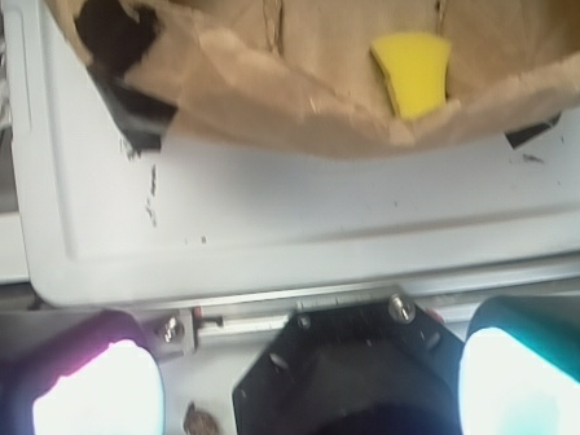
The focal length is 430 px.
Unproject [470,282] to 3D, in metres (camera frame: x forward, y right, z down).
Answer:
(0.272, 0.115, 0.042)

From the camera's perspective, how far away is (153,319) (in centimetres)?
26.9

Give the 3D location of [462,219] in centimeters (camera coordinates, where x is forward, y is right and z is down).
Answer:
(27.1, 11.0, 0.2)

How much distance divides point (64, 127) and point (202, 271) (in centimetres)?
12.7

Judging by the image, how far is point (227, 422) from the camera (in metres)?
0.304

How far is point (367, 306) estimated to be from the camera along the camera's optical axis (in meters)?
0.264

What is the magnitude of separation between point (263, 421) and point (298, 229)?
0.376ft

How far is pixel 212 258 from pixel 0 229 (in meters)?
0.153

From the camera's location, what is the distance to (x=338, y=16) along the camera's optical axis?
0.868 ft

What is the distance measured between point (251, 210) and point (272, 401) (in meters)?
0.115

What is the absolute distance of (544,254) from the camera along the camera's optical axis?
0.269m

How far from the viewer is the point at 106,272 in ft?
0.898

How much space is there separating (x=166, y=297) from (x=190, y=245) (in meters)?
0.037

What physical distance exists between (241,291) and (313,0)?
19.2cm

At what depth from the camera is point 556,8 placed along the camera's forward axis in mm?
241

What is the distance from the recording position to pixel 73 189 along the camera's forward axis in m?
0.270

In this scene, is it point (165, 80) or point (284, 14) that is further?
point (284, 14)

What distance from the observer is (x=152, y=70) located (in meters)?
0.152

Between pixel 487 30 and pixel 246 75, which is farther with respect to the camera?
pixel 487 30

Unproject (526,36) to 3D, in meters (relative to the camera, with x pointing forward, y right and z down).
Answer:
(0.258, 0.152, -0.115)
